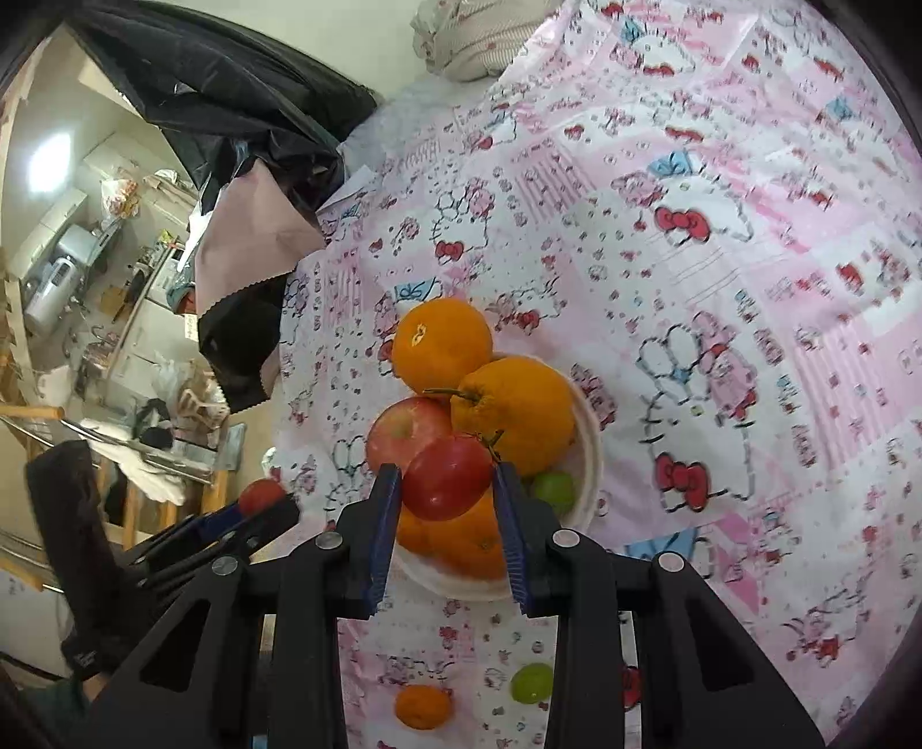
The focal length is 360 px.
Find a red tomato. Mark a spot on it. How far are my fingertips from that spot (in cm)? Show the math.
Where the fingertips would meet: pixel (449, 481), depth ≈ 12.9 cm
Red tomato: pixel (449, 474), depth ≈ 11.9 cm
Forward = object depth − fingertip depth = 11.9 − 12.9 = -1.0 cm
Right of the fingertips ≈ 0.0 cm
Down from the fingertips ≈ -0.5 cm
Total distance = √(forward² + right² + down²) = √((-1.0)² + 0.0² + (-0.5)²) = 1.1 cm
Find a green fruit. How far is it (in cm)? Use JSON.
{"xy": [552, 487], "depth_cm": 22.1}
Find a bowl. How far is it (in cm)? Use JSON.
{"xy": [581, 461], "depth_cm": 22.8}
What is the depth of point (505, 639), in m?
0.21
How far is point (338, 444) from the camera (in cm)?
38.6
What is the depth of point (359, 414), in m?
0.39
